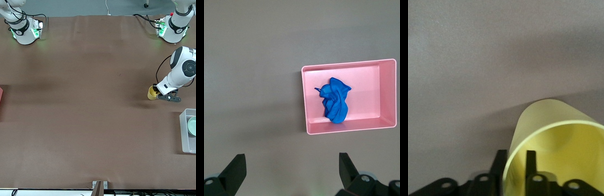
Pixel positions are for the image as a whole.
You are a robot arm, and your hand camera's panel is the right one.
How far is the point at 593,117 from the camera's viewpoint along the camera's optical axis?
0.196 metres

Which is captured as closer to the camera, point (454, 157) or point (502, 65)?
point (502, 65)

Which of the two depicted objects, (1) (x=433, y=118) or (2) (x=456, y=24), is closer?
(2) (x=456, y=24)

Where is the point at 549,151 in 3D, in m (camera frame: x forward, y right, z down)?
(0.206, 0.042, 0.052)

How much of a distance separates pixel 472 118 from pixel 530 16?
0.104 metres

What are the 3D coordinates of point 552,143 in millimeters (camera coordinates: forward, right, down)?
(205, 45, 45)

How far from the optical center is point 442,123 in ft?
0.668

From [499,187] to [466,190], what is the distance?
0.022 metres

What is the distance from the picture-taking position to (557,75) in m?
0.187

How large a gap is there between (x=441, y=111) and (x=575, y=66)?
12.7 centimetres

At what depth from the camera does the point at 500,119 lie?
200mm

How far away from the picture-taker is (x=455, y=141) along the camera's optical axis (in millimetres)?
208

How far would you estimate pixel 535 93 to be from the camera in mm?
193

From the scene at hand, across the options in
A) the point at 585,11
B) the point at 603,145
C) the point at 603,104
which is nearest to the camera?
the point at 603,145

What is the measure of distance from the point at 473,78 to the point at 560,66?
7.8cm

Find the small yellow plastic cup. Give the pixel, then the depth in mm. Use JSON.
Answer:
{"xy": [568, 159], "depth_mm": 185}

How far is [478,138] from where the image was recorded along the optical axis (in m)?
0.206

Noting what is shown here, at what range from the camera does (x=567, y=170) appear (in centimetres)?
17.5
